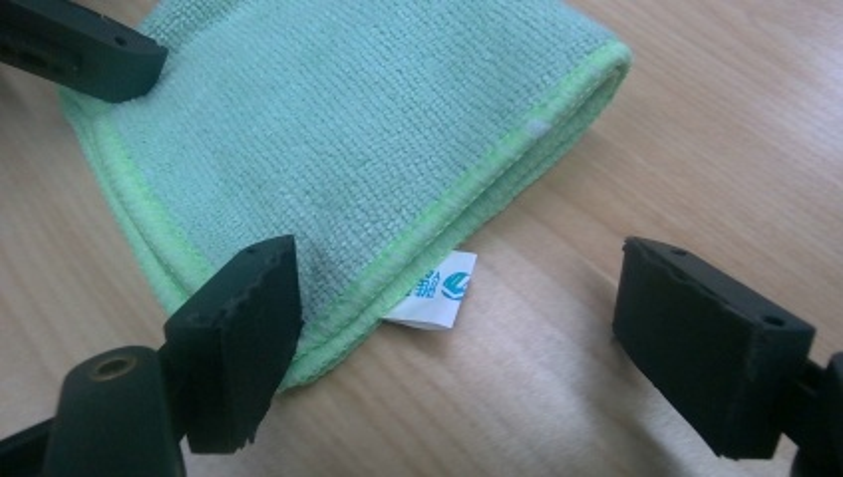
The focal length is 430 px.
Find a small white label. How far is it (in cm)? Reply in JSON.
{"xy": [438, 291], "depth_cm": 10.5}
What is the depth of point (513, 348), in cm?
10.2
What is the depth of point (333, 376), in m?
0.10
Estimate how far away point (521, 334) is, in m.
0.10
